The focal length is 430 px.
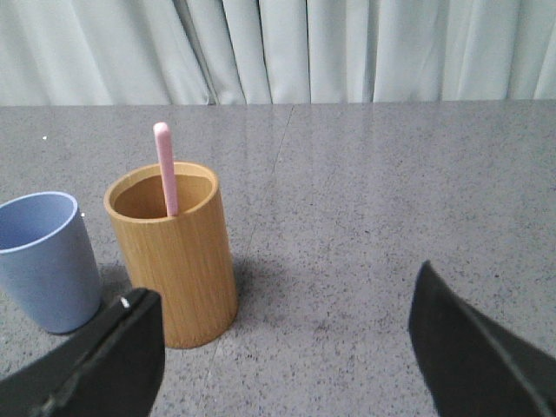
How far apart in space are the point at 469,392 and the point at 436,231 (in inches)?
15.26

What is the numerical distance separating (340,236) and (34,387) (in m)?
0.399

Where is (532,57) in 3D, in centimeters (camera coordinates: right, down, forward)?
(40.4, -22.0, 67.6)

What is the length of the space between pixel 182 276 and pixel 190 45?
1.753 feet

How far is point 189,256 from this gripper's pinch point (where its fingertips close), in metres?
0.198

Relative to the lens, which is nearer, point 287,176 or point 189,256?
point 189,256

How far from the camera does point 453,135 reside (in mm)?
623

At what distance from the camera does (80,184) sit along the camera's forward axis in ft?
1.935

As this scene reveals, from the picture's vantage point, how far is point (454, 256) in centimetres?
41.6

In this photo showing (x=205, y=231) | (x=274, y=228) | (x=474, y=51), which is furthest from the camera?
(x=474, y=51)

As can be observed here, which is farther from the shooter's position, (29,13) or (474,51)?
(29,13)

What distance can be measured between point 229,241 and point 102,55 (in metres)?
0.510

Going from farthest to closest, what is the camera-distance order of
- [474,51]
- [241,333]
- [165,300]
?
[474,51] > [241,333] > [165,300]

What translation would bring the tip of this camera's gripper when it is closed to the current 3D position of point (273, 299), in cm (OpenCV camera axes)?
(-0.5, 6.0, 27.2)

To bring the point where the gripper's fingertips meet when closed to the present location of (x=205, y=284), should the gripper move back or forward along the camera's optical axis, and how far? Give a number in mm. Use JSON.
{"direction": "forward", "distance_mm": 207}

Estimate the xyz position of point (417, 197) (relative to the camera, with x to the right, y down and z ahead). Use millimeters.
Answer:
(166, -1, 502)

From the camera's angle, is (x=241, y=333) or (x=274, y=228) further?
(x=274, y=228)

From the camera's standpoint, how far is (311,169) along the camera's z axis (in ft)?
1.885

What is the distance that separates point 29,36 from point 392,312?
0.795m

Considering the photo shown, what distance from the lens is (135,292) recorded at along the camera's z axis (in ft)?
0.357

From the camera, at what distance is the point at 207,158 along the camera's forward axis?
24.62 inches

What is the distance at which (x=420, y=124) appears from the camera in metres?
0.663

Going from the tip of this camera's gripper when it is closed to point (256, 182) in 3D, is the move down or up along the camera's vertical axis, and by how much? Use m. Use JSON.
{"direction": "up", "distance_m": 0.052}

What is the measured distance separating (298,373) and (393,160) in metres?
0.345

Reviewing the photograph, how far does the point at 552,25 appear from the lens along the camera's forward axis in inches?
25.39

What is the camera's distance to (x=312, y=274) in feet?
1.345

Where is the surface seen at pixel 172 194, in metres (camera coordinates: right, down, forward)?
(-0.063, -0.003, 0.262)
